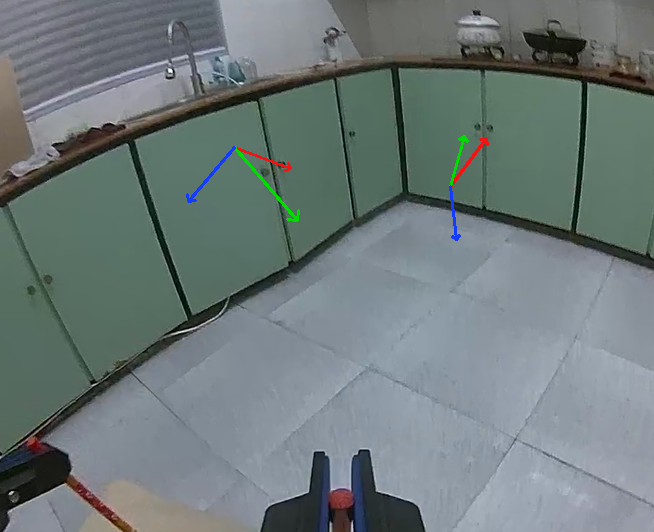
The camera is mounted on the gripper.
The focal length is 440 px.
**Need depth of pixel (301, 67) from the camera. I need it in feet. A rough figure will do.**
~8 ft.

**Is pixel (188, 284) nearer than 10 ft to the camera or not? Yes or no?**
Yes.

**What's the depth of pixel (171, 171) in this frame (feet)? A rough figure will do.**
~5 ft.

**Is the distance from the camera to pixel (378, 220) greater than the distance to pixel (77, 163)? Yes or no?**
Yes.

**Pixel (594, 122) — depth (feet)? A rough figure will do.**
~5 ft.

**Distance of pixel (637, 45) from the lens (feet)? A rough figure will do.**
~5 ft.

